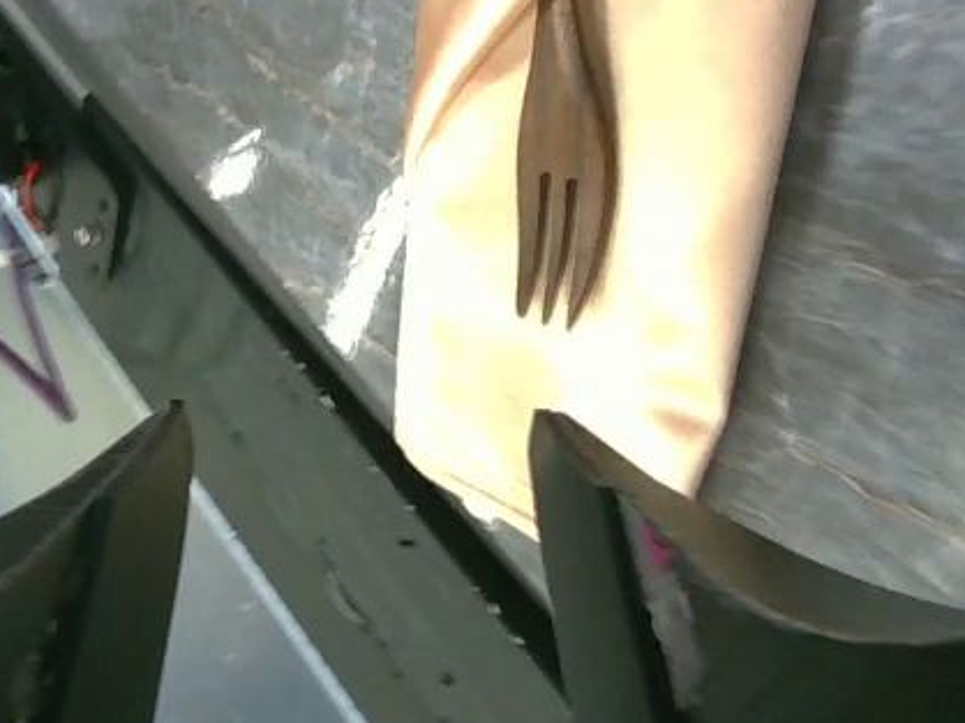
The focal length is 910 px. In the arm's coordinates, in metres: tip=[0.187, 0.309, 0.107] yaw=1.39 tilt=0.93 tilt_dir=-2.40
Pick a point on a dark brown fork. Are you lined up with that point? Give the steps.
Dark brown fork: at (569, 137)
Spot straight below the gripper: (615, 317)
Gap right in the image ≈ -0.015 m
Gap up in the image ≈ 0.038 m
Image right, in the arm's axes = (cos(yaw), sin(yaw)) = (cos(1.39), sin(1.39)) = (0.180, 0.984)
Image up, in the arm's axes = (-sin(yaw), cos(yaw)) = (-0.984, 0.180)
Move = gap right × image right + gap up × image up = -0.015 × (0.180, 0.984) + 0.038 × (-0.984, 0.180) = (-0.040, -0.008) m
Goal = tip + move = (0.187, 0.309) + (-0.040, -0.008) = (0.147, 0.301) m
Length of the move = √((-0.040)² + (-0.008)²) = 0.041 m
Lined up (within 0.02 m)? 0.041 ≥ 0.02, so no
